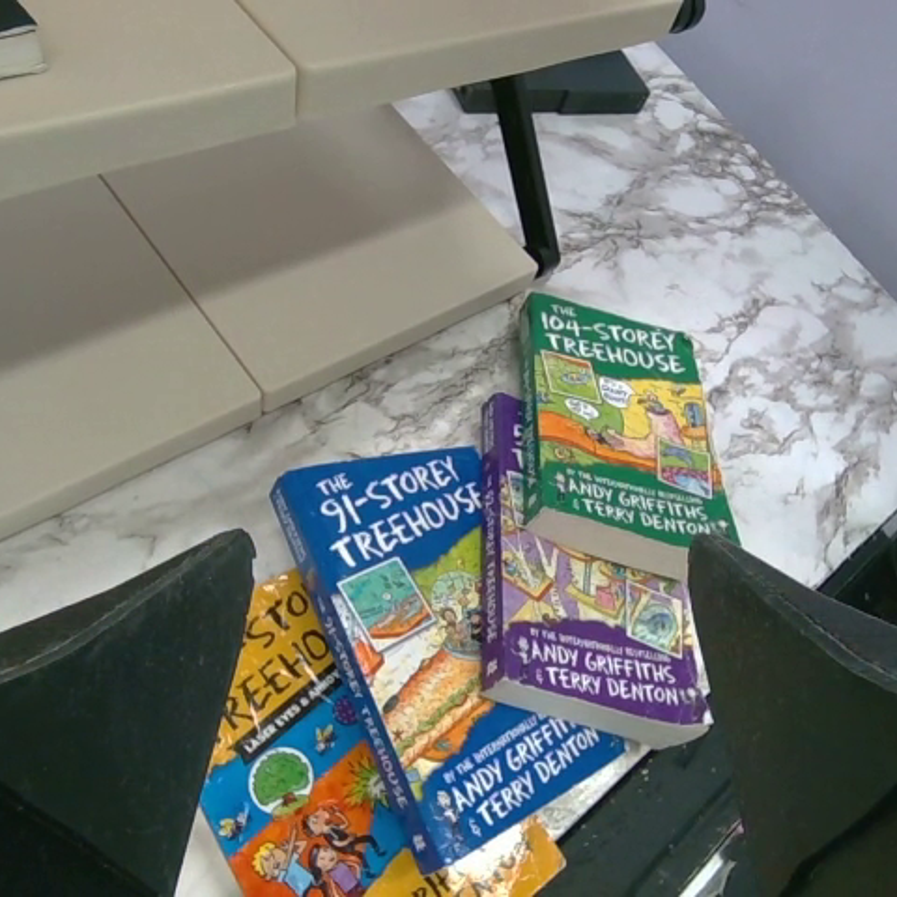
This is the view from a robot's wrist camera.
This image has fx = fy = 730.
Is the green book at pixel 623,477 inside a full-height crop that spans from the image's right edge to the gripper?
yes
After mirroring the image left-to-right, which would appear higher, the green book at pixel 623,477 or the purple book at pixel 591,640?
the green book
